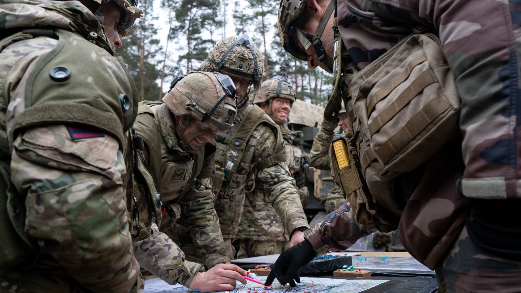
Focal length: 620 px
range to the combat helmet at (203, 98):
2.29 m
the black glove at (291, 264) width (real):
0.11 m
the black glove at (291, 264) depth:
1.90 m
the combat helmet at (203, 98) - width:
0.25 m
